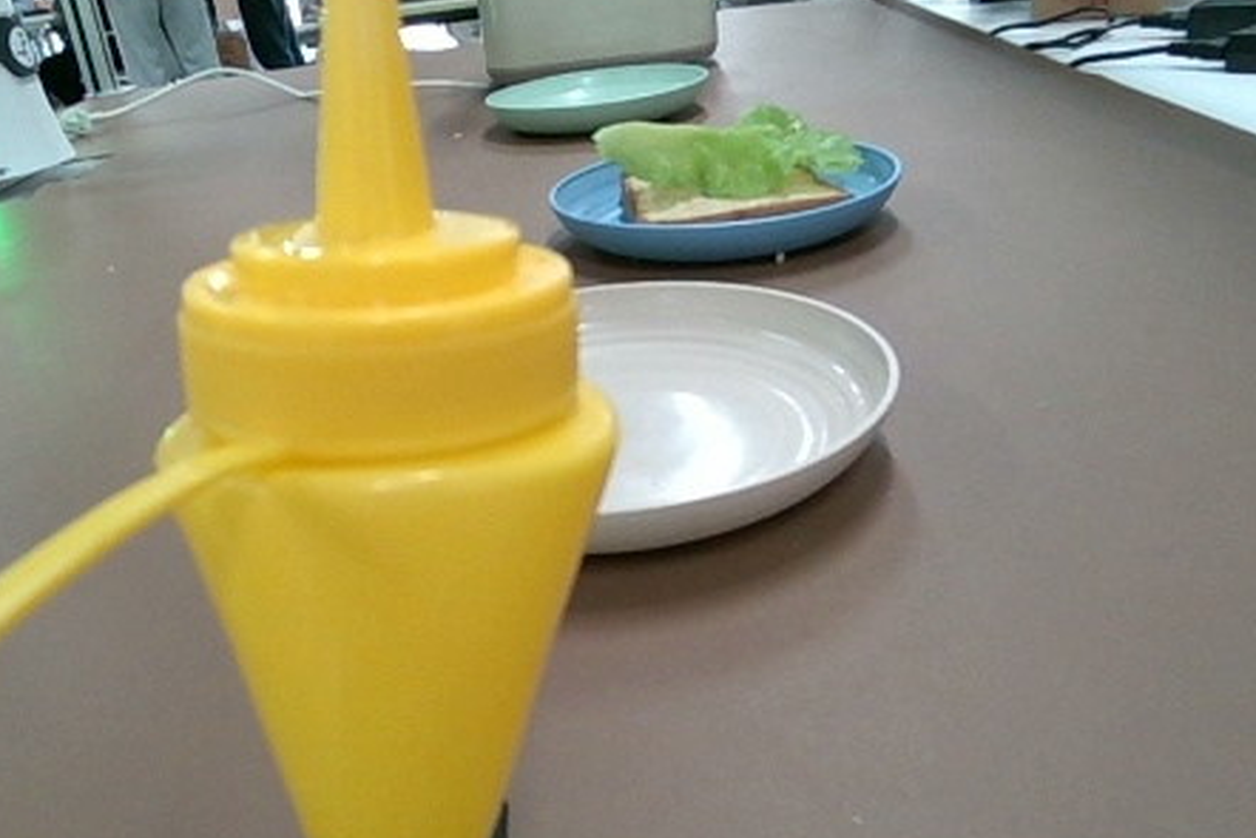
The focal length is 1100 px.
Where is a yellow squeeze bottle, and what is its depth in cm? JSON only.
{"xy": [382, 345], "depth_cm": 8.9}
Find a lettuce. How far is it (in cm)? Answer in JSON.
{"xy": [748, 160], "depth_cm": 61.1}
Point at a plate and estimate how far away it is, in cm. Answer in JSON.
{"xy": [748, 390], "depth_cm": 41.2}
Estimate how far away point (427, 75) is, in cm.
138.2
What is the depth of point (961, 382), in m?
0.414
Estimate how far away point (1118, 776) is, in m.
0.233
